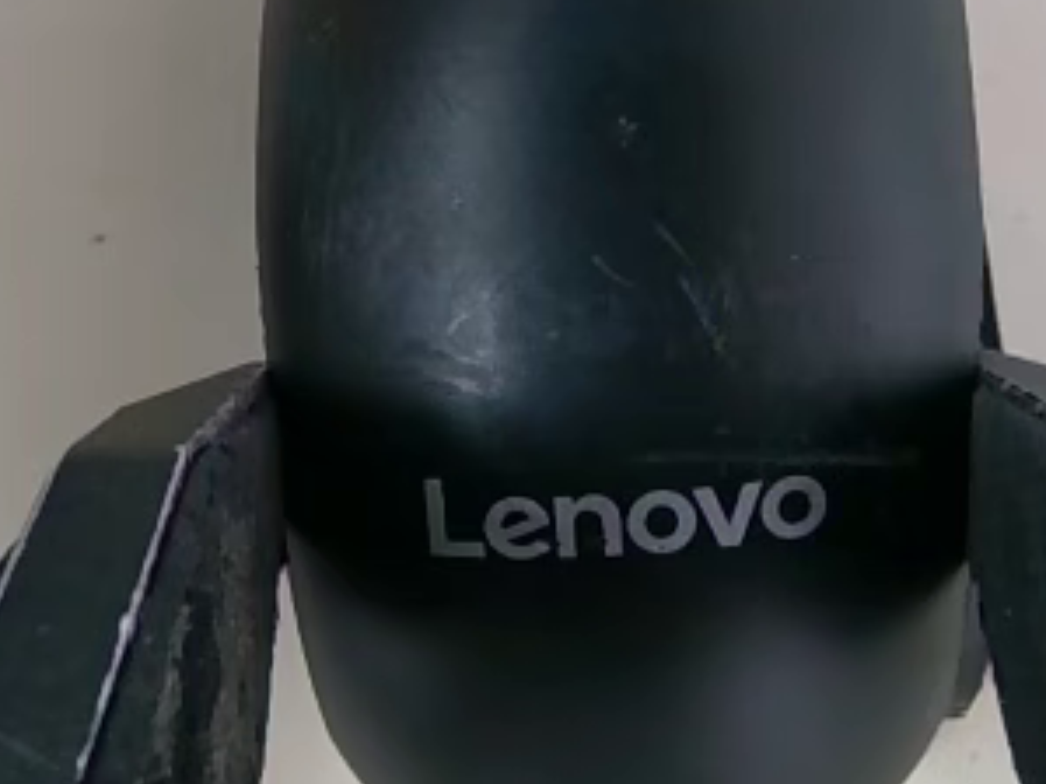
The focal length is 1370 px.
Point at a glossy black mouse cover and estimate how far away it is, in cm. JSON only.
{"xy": [624, 243], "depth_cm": 8.7}
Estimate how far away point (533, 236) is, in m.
0.088
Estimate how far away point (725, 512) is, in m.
0.085
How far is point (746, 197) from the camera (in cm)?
8.7
